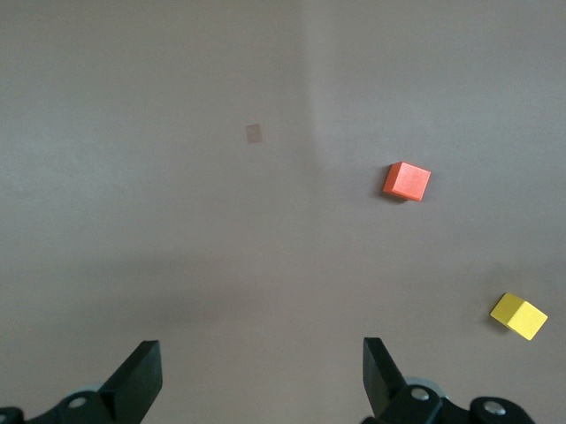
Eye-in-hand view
From the lens, the point at (405, 228) is about 581 mm away.
From the lens, the point at (214, 214) is about 568 mm away.
From the lens, the point at (480, 132) is about 571 mm away.
From the lens, the point at (59, 135) is about 551 mm away.
From the lens, the point at (295, 394) is about 598 mm away.
From the lens, the point at (333, 148) is about 566 mm away.
The range from the camera to the point at (72, 222) is 563 mm.
